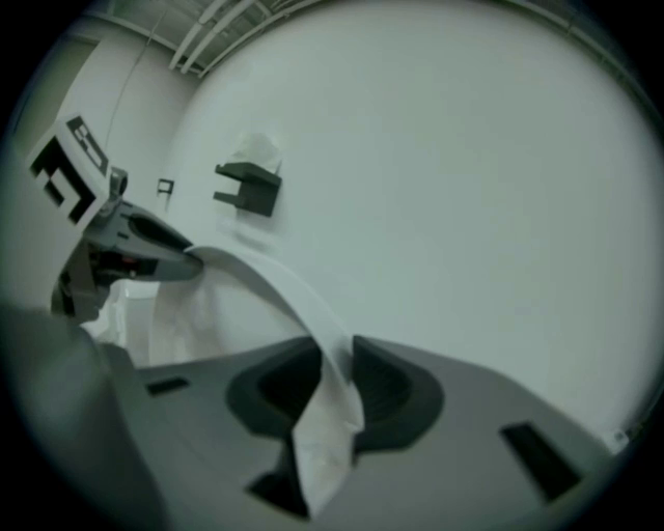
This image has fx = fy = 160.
Question: What's the z-distance of the surface at (341, 133) from the camera? A rough figure will do.
Answer: 27 cm

Question: i need the depth for the surface at (464, 281)
A rough figure will do.
Answer: 21 cm

Question: How far back from the lens is the surface at (442, 225)? A rough figure will do.
Answer: 22 cm

Question: i need the depth for the surface at (312, 255)
A rough figure will do.
Answer: 31 cm

Question: how far is the surface at (367, 175) from the surface at (341, 133) in real life
A rough figure will do.
Answer: 12 cm

Question: Quick one: depth of the surface at (407, 182)? A rough figure will do.
Answer: 23 cm

Question: How far is the surface at (442, 225) to the surface at (312, 255)? A rough figure will do.
Answer: 24 cm

